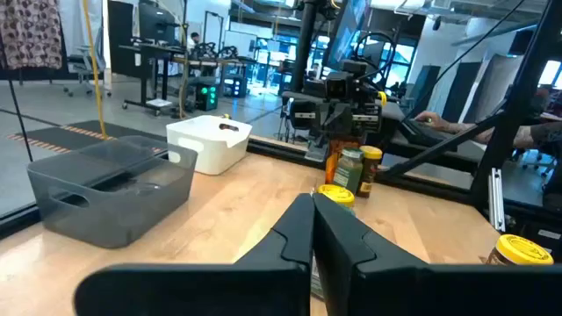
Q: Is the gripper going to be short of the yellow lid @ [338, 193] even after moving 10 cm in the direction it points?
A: yes
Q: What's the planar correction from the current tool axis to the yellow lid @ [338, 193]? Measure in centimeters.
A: right: 5.7 cm / down: 10.3 cm
